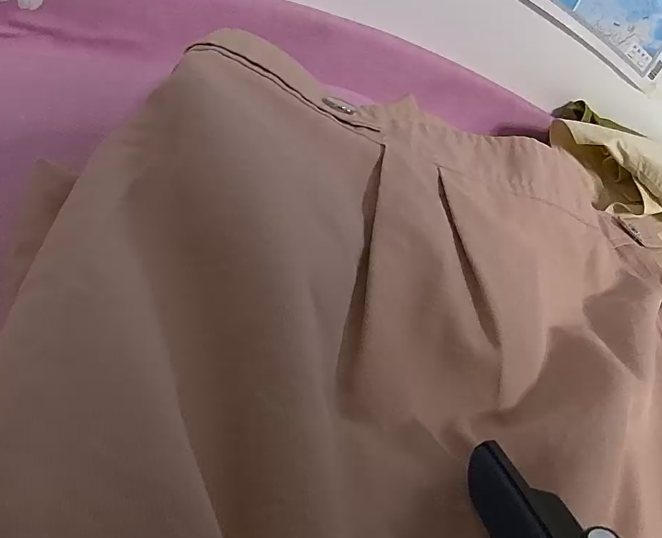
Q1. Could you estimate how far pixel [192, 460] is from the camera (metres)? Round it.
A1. About 0.07 m

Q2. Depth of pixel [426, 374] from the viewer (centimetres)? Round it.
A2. About 12 cm

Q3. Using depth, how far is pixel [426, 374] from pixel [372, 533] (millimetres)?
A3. About 48 mm

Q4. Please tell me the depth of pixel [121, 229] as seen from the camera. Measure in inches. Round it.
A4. About 4 in

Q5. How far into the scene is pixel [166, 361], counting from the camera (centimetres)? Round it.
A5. About 8 cm

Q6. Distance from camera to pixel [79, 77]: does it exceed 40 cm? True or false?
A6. False

